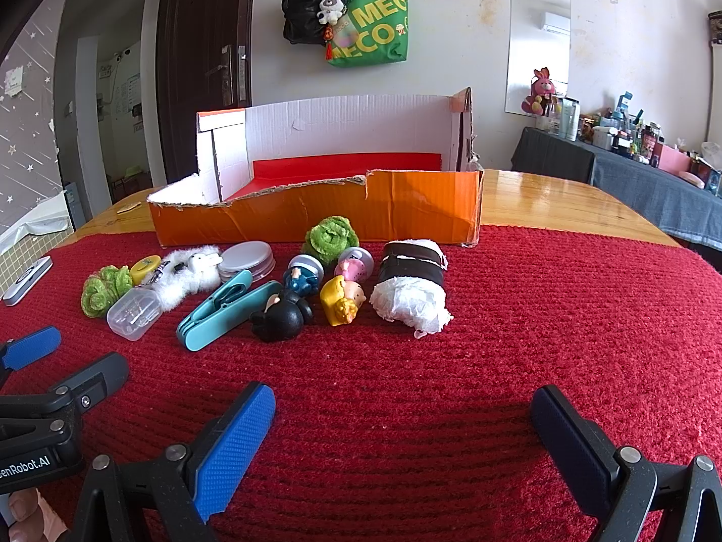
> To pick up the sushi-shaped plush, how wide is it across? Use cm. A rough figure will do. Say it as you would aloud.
three centimetres
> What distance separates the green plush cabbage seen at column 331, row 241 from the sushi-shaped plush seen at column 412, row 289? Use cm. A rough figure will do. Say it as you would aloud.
six centimetres
